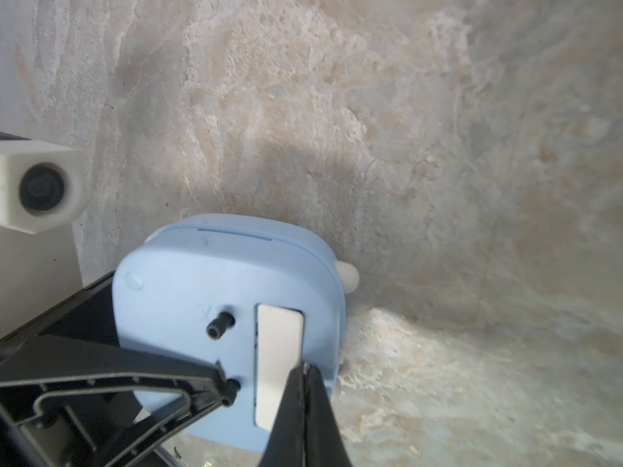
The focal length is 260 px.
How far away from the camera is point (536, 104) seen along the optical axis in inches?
3.17

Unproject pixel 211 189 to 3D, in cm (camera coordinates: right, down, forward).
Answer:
(-5.8, -2.3, 15.0)

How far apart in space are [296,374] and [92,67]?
0.754ft

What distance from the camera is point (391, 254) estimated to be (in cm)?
11.0

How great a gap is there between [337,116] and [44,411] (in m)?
0.154

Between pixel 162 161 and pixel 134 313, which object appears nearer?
pixel 134 313

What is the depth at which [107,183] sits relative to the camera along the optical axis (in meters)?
0.200

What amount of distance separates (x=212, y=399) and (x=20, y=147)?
117 millimetres

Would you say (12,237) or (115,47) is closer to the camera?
(12,237)

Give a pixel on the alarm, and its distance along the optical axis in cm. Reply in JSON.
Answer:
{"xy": [178, 308], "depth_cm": 9.3}

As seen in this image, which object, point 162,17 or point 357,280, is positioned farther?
point 162,17

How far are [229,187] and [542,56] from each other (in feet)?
0.439

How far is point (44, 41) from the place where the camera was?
20.2cm

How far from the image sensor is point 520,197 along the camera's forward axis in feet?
0.285

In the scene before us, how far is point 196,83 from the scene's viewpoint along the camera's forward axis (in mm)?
140

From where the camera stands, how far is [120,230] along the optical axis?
205 millimetres

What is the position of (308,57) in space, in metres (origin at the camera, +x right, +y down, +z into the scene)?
(-0.001, -0.068, 0.109)

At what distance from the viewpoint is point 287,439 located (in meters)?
0.062
